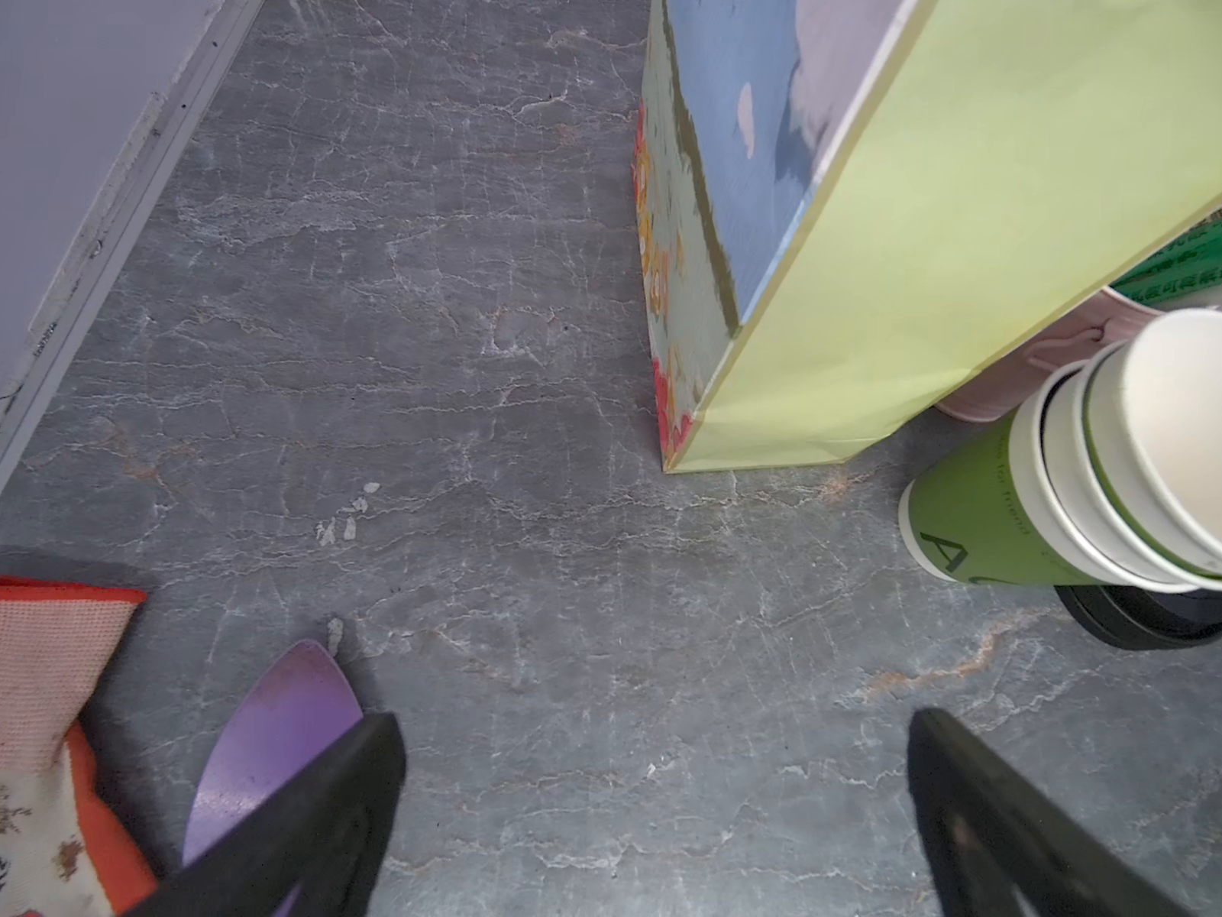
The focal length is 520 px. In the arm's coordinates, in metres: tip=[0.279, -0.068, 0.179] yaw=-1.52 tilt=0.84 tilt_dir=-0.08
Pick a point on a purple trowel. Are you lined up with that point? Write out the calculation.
Purple trowel: at (295, 711)
Spot straight below the gripper: (586, 697)
Error right in the image: about -0.125 m
Error up in the image: about -0.004 m
Image right, in the arm's axes = (cos(yaw), sin(yaw)) = (cos(-1.52), sin(-1.52)) = (0.051, -0.999)
Image up, in the arm's axes = (-sin(yaw), cos(yaw)) = (0.999, 0.051)
Move = error right * image right + error up * image up = -0.125 * (0.051, -0.999) + (-0.004) * (0.999, 0.051) = (-0.010, 0.125) m
Goal = tip + move = (0.279, -0.068) + (-0.010, 0.125) = (0.269, 0.057) m
Length of the move = sqrt((-0.010)^2 + 0.125^2) = 0.125 m
Lined up (within 0.02 m)? 0.125 >= 0.02, so no
